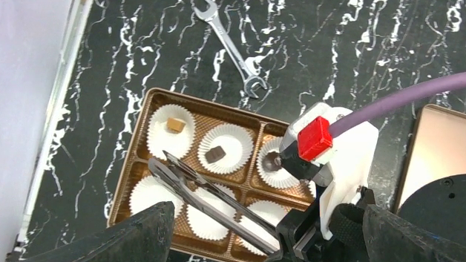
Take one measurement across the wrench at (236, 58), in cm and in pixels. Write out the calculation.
Physical span ≈ 13.9 cm
Edges: (206, 10), (254, 86)
Span in pixels = √((254 − 206)² + (86 − 10)²) = 90 px
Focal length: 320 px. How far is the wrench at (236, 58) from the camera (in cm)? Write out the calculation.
Distance = focal length × physical span ÷ span in pixels = 320 × 13.9 ÷ 90 = 49.4 cm
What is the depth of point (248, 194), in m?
0.452
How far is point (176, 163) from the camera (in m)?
0.447
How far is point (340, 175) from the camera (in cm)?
18.2
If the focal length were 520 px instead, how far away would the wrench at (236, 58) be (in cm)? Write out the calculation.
Distance = focal length × physical span ÷ span in pixels = 520 × 13.9 ÷ 90 = 80.3 cm
